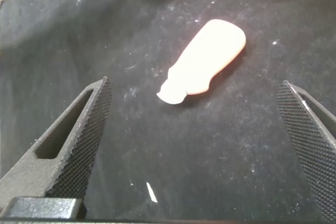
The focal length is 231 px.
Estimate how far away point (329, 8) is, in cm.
26.2
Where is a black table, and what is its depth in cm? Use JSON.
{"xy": [94, 47], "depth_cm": 38.2}
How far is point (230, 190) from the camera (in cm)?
20.4
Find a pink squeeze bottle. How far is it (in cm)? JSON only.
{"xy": [207, 57], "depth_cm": 26.0}
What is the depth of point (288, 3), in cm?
28.7
